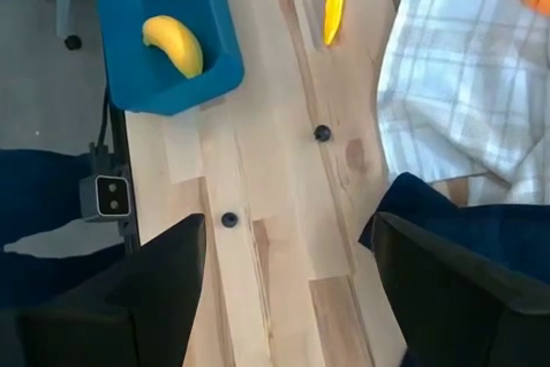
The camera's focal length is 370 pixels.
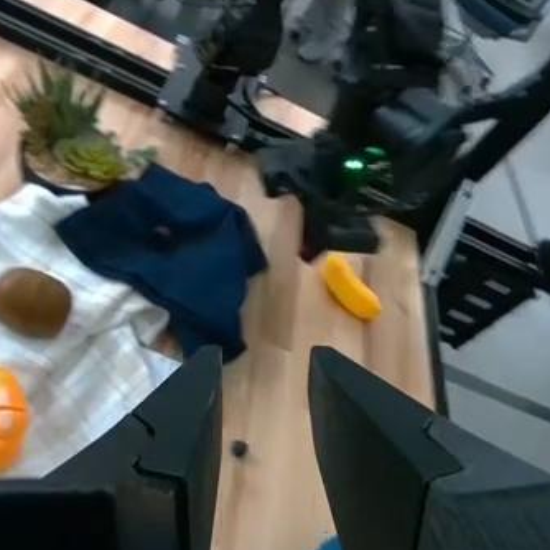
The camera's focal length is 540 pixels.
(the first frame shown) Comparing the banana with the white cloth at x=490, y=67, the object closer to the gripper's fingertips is the white cloth.
